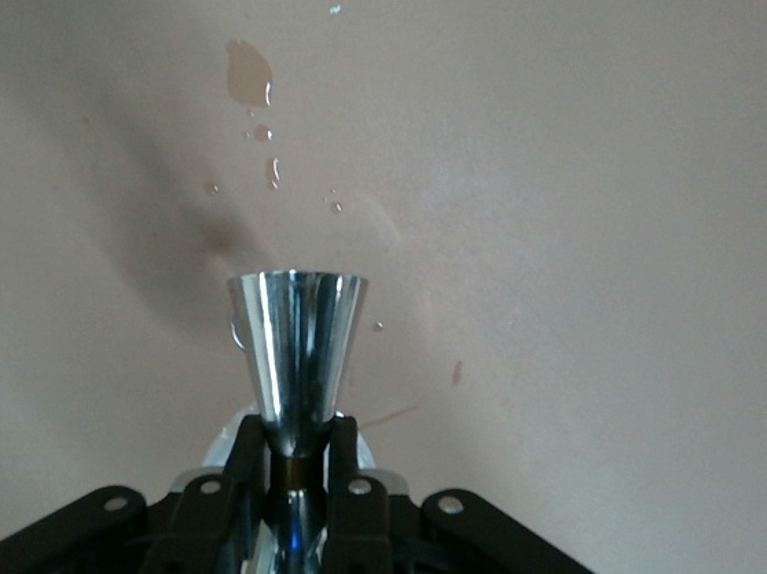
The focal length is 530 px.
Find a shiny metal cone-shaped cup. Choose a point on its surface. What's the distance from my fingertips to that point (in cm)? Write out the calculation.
Where the fingertips would meet: pixel (298, 469), depth ≈ 16.4 cm
Shiny metal cone-shaped cup: pixel (294, 317), depth ≈ 15.4 cm
Forward = object depth − fingertip depth = 15.4 − 16.4 = -1.0 cm
Right of the fingertips ≈ 0.0 cm
Down from the fingertips ≈ -4.8 cm
Straight-line distance = √(forward² + right² + down²) = √((-1.0)² + 0.0² + (-4.8)²) = 4.9 cm
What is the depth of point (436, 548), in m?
0.105
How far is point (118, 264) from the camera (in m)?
0.324
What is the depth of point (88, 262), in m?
0.321
